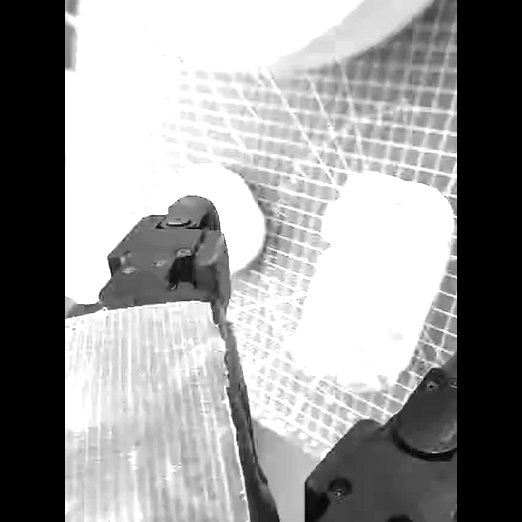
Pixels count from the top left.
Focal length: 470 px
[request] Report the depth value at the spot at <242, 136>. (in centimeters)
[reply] Approximately 32.8 centimeters.
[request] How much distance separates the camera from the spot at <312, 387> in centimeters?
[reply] Approximately 29.9 centimeters.
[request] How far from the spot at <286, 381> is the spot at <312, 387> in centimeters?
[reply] Approximately 2.2 centimeters.
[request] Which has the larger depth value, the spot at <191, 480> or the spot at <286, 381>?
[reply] The spot at <286, 381>.
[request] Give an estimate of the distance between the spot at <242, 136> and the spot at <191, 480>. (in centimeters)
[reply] Approximately 29.1 centimeters.
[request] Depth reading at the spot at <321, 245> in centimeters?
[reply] Approximately 29.0 centimeters.
